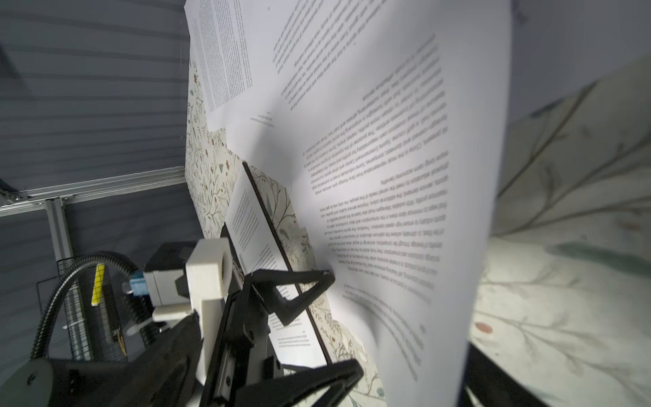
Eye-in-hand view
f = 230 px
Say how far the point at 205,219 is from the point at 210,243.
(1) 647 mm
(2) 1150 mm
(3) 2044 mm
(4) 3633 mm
(1) 647 mm

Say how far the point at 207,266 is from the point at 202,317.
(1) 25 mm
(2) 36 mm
(2) 36 mm

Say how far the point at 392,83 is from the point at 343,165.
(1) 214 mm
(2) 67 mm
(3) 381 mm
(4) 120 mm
(2) 67 mm

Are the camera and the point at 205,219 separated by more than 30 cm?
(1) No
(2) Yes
(2) Yes

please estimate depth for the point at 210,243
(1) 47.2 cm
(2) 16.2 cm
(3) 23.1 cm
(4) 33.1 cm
(2) 16.2 cm

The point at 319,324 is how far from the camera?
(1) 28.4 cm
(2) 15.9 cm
(1) 28.4 cm

